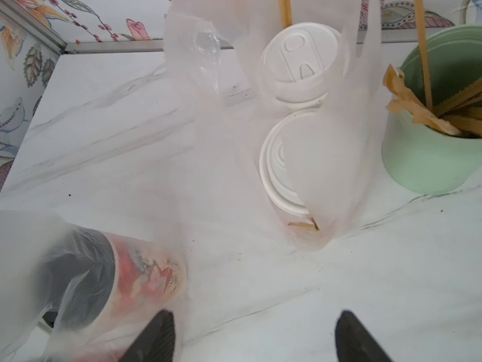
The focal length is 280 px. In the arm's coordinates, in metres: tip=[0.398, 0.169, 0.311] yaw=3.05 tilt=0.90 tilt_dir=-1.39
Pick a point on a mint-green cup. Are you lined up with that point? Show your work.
Mint-green cup: pixel (430, 160)
Where the gripper would land if it went straight down: (327, 303)
Gap right in the image ≈ 0.115 m
Gap up in the image ≈ 0.120 m
Image right, in the arm's axes = (cos(yaw), sin(yaw)) = (cos(3.05), sin(3.05)) = (-0.996, 0.091)
Image up, in the arm's axes = (-sin(yaw), cos(yaw)) = (-0.091, -0.996)
Move = gap right × image right + gap up × image up = 0.115 × (-0.996, 0.091) + 0.120 × (-0.091, -0.996) = (-0.125, -0.109) m
Target = tip + move = (0.398, 0.169) + (-0.125, -0.109) = (0.273, 0.060) m
Length of the move = √((-0.125)² + (-0.109)²) = 0.166 m
Lined up (within 0.02 m)? 0.166 ≥ 0.02, so no
